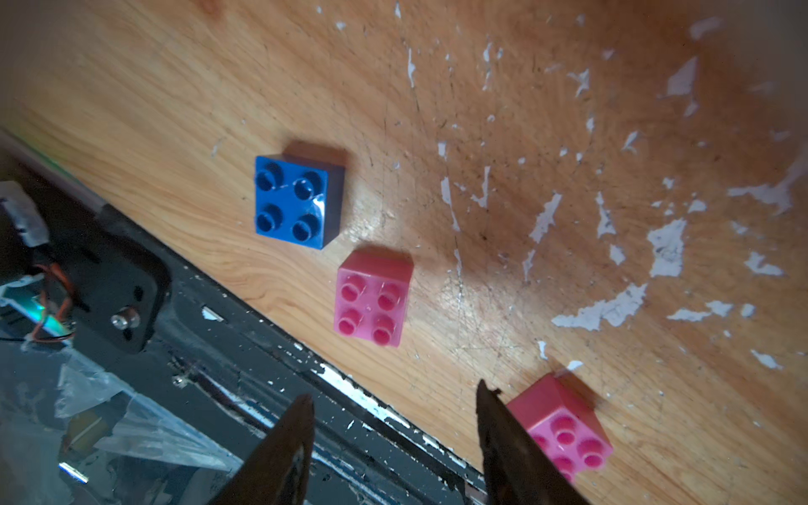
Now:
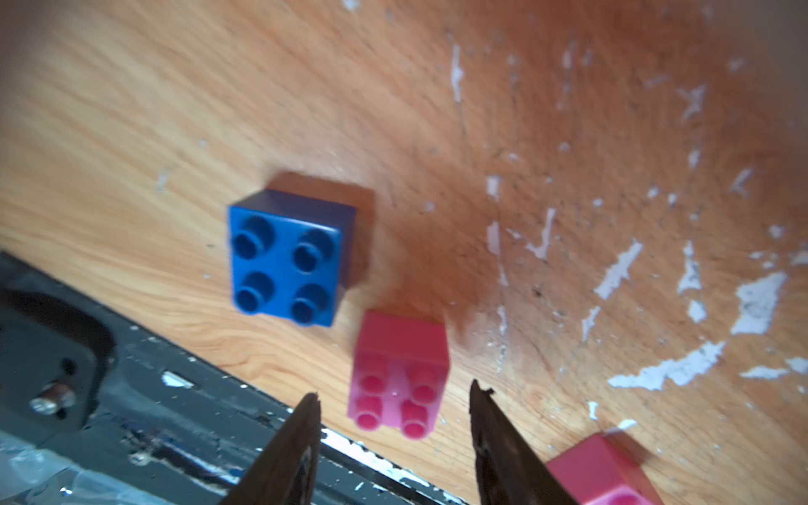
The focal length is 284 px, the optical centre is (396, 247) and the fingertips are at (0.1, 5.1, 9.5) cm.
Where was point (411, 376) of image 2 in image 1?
[380, 291]
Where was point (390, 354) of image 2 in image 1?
[366, 275]
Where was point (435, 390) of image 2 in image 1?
[396, 301]
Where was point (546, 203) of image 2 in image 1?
[482, 161]
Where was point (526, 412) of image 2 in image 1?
[485, 349]
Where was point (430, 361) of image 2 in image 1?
[396, 282]
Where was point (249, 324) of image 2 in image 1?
[267, 263]
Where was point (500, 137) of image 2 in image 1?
[444, 112]
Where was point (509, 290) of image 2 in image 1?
[461, 234]
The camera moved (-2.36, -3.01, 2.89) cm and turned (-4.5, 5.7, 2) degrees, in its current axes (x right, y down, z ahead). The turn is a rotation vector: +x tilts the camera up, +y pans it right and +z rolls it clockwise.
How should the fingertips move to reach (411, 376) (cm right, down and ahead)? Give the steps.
Match in image 1: (380, 291)
Lens distortion: small
Without the rotation = (380, 291) rotated by (4.5, -5.7, -2) degrees = (353, 270)
Shift in y = 270 - 376 = -106 px
Pixels from centre = 270 - 247 = 23 px
Depth = (focal length × move down - pixels from centre × move ahead) / shift = (284 × (-3.01) - 23 × 2.89) / (-106) = (-854.84 - 66.47) / (-106) = -921.31 / (-106) = 8.7 cm
Right of the camera ≈ 0.5 cm
Down from the camera ≈ 3.7 cm
Offset = (right, down, depth) - fingertips = (0.5, 3.7, 8.7) - (0.1, 5.1, 9.5) = (0.4, -1.4, -0.8) cm
Between the fingers? maybe
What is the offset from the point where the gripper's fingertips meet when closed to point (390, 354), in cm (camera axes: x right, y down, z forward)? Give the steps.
Match in image 1: (366, 275)
Lens distortion: small
Without the rotation = (366, 275) rotated by (4.5, -5.7, -2) degrees = (338, 254)
Shift in y = 254 - 354 = -100 px
Pixels from centre = 254 - 247 = 7 px
Depth = (focal length × move down - pixels from centre × move ahead) / shift = (284 × (-3.01) - 7 × 2.89) / (-100) = (-854.84 - 20.23) / (-100) = -875.07 / (-100) = 8.8 cm
Right of the camera ≈ -0.2 cm
Down from the camera ≈ 3.1 cm
Offset = (right, down, depth) - fingertips = (-0.2, 3.1, 8.8) - (0.1, 5.1, 9.5) = (-0.3, -2.0, -0.7) cm
Between the fingers? no
